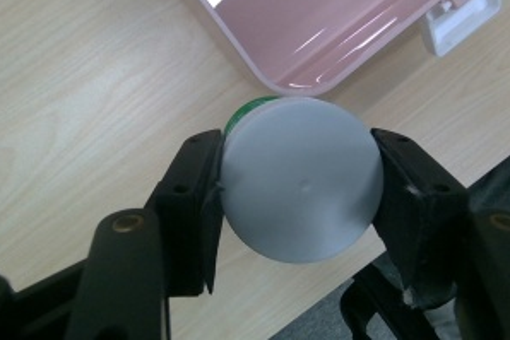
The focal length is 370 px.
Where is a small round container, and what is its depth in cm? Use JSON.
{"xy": [302, 176], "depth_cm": 9.0}
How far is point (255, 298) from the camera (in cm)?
31.5
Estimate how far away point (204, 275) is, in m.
0.078
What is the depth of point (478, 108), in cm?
31.7
